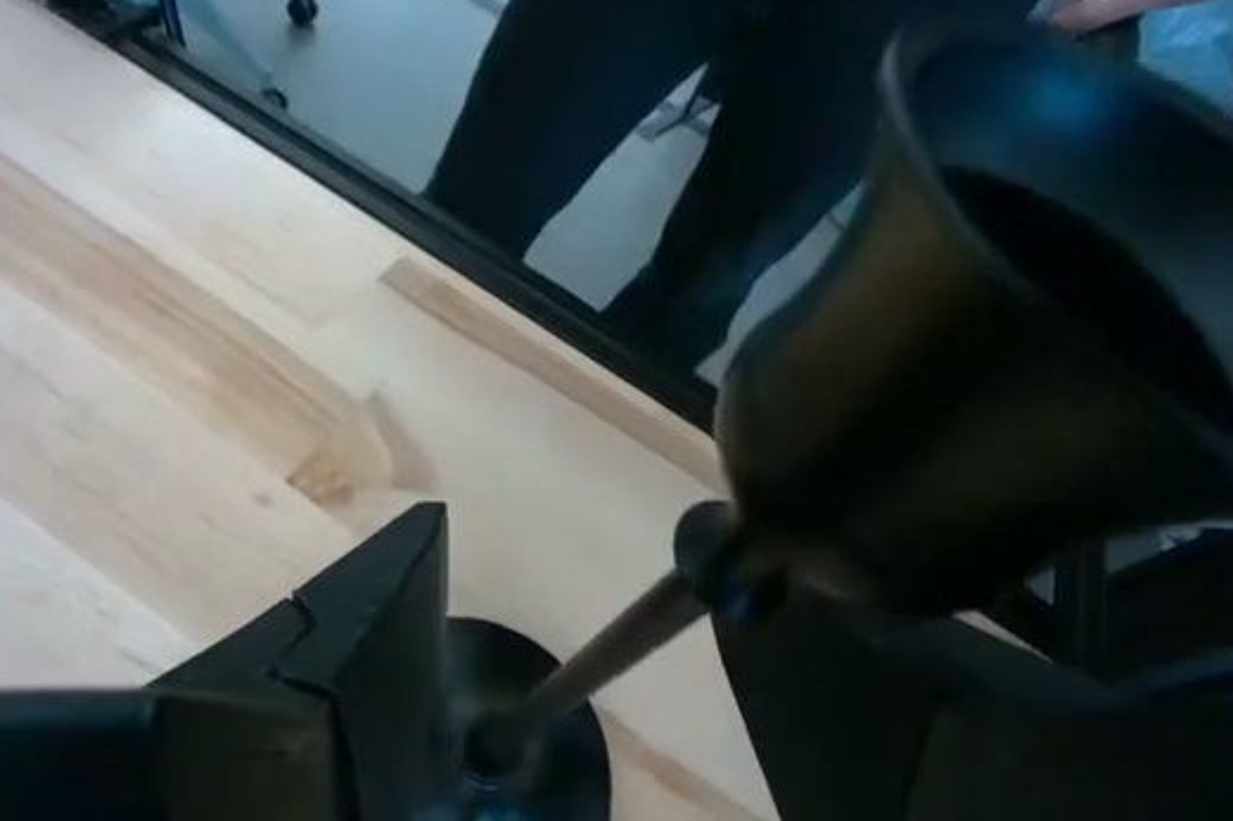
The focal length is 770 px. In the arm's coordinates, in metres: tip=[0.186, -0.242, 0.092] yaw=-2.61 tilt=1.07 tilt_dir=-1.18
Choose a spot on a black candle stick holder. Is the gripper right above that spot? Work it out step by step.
Black candle stick holder: at (978, 373)
Spot straight below the gripper: (446, 751)
Error right in the picture: about 0.012 m
Error up in the picture: about -0.017 m (measured in the arm's xy plane; from this camera angle, the point appears above the landing spot)
Picture right, in the arm's axes = (cos(yaw), sin(yaw)) = (cos(-2.61), sin(-2.61)) = (-0.862, -0.507)
Picture up, in the arm's axes = (-sin(yaw), cos(yaw)) = (0.507, -0.862)
Move = error right * picture right + error up * picture up = 0.012 * (-0.862, -0.507) + (-0.017) * (0.507, -0.862) = (-0.019, 0.009) m
New position = tip + move = (0.186, -0.242) + (-0.019, 0.009) = (0.167, -0.233) m
Distance to move = sqrt((-0.019)^2 + 0.009^2) = 0.021 m
Lined up (within 0.02 m)? 0.021 >= 0.02, so no
